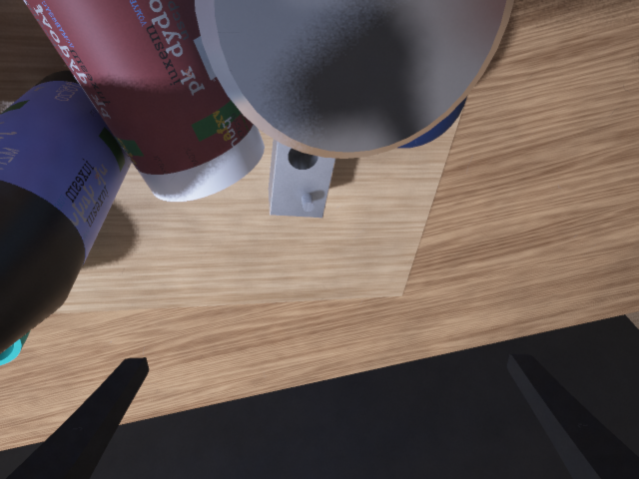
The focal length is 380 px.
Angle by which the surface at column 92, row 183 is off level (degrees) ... 90
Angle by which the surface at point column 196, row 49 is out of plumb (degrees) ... 42
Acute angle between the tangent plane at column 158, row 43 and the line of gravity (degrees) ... 64
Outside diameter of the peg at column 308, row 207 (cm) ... 0.6
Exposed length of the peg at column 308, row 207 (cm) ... 0.9
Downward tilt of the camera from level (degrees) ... 48
